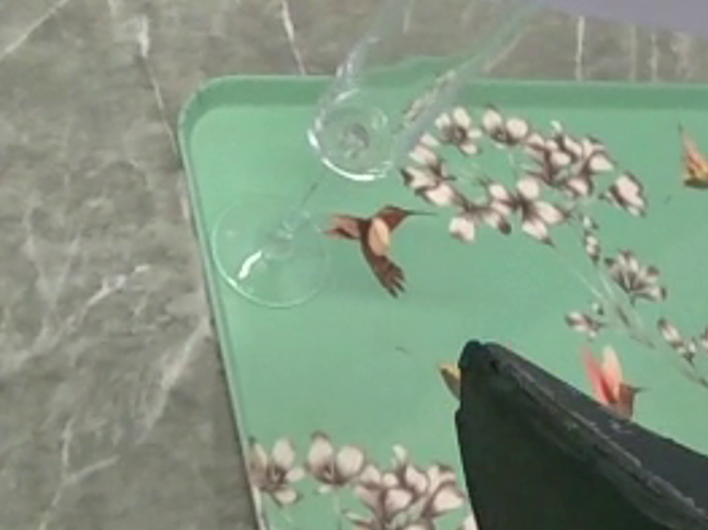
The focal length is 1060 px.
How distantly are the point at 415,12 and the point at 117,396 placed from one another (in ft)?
0.797

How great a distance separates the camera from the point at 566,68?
30.07 inches

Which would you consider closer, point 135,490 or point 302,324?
point 135,490

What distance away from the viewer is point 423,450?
0.575 meters

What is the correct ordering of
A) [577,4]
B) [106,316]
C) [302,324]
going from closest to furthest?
[106,316]
[302,324]
[577,4]

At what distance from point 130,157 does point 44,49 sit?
0.275 ft

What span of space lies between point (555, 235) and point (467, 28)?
0.299 meters

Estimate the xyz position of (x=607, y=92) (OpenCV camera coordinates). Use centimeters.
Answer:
(17.1, -11.9, 75.3)

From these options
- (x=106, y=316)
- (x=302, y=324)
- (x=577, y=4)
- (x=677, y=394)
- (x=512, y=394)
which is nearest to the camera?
(x=512, y=394)

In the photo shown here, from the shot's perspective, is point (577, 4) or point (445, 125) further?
point (577, 4)

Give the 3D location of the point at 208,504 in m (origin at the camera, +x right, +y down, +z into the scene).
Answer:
(-0.072, 0.117, 0.515)

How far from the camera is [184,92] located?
0.618m

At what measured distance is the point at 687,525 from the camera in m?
0.088

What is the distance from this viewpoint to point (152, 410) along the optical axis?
0.524 metres

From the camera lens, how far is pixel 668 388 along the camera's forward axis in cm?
66.3

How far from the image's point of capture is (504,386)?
0.132m

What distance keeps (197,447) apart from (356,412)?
0.090 metres

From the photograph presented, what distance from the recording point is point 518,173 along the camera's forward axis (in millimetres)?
692

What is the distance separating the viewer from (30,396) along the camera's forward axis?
1.638ft

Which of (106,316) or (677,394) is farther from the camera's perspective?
(677,394)

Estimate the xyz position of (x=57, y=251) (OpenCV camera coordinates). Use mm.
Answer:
(-155, -7, 538)

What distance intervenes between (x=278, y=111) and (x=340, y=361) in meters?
0.161

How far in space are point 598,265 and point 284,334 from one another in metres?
0.224
